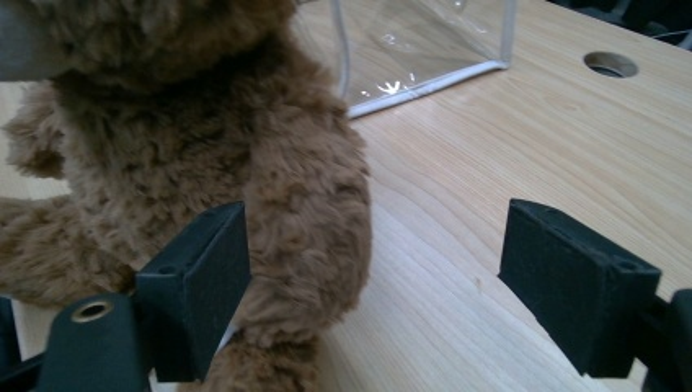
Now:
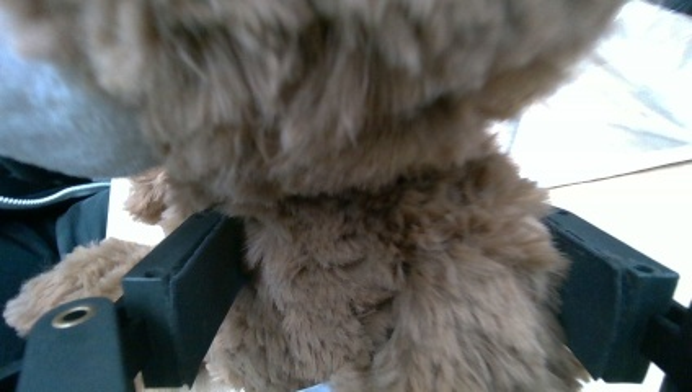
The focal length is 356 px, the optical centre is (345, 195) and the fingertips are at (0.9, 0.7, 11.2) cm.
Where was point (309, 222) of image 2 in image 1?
[180, 107]
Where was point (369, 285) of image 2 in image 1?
[231, 143]
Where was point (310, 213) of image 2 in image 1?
[180, 99]
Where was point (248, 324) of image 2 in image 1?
[154, 198]
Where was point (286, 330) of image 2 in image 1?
[183, 194]
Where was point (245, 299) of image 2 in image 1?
[146, 177]
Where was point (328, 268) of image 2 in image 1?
[201, 138]
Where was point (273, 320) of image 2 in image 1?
[173, 189]
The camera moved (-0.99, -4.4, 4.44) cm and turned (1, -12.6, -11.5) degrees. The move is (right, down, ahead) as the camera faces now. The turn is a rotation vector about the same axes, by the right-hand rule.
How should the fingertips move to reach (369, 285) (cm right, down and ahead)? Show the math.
In image 1: (231, 143)
Lens distortion: small
Corrected for the turn = (231, 143) rotated by (-1, 12.6, 11.5) degrees = (324, 138)
Parallax in y = 138 - 285 = -147 px
Pixels from centre = 138 - 195 = -57 px
Depth = (focal length × move down - pixels from centre × move ahead) / parallax = (356 × (-4.4) - (-57) × 4.44) / (-147) = (-1566.4 - (-253.08)) / (-147) = -1313.32 / (-147) = 8.9 cm
Right of the camera = (x - centre x) × depth / focal length = (369 - 345) × 8.9 / 356 = 0.6 cm
Down from the camera = (y - centre y) × depth / focal length = (285 - 195) × 8.9 / 356 = 2.2 cm
Offset = (right, down, depth) - fingertips = (0.6, 2.2, 8.9) - (0.9, 0.7, 11.2) = (-0.3, 1.5, -2.3) cm
Is that point where the fingertips would close? maybe
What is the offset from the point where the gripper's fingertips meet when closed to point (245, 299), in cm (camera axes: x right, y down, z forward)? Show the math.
In image 1: (146, 177)
Lens distortion: small
Corrected for the turn = (146, 177) rotated by (-1, 12.6, 11.5) degrees = (245, 156)
Parallax in y = 156 - 299 = -143 px
Pixels from centre = 156 - 195 = -39 px
Depth = (focal length × move down - pixels from centre × move ahead) / parallax = (356 × (-4.4) - (-39) × 4.44) / (-143) = (-1566.4 - (-173.16)) / (-143) = -1393.24 / (-143) = 9.7 cm
Right of the camera = (x - centre x) × depth / focal length = (245 - 345) × 9.7 / 356 = -2.7 cm
Down from the camera = (y - centre y) × depth / focal length = (299 - 195) × 9.7 / 356 = 2.8 cm
Offset = (right, down, depth) - fingertips = (-2.7, 2.8, 9.7) - (0.9, 0.7, 11.2) = (-3.6, 2.1, -1.5) cm
Is that point where the fingertips would close? maybe
